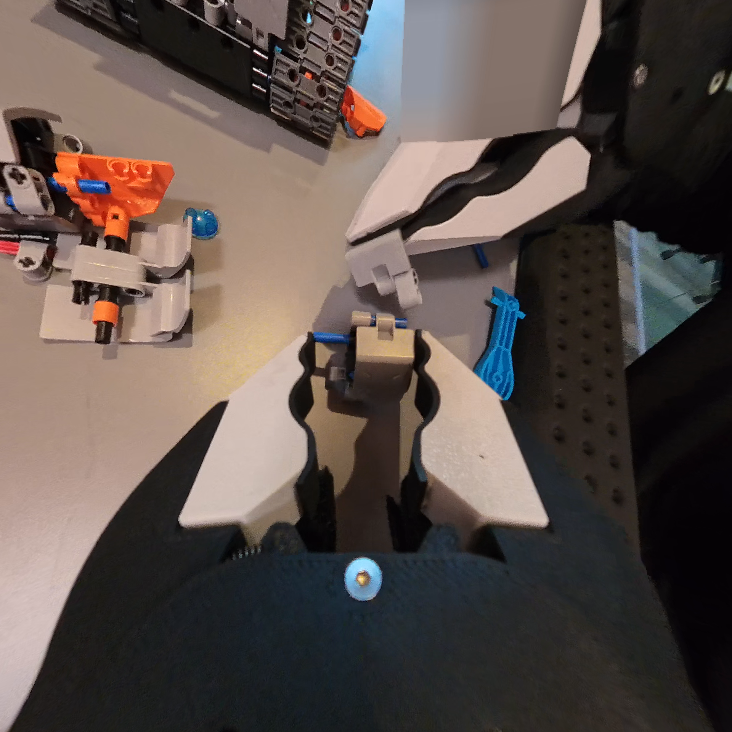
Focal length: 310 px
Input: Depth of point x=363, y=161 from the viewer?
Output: 21.8 centimetres.
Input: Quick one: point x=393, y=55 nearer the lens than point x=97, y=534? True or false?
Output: False.
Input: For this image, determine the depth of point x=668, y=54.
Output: 10.6 centimetres.
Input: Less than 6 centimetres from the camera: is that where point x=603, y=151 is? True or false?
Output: False.
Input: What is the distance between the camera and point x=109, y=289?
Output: 12.3 centimetres.
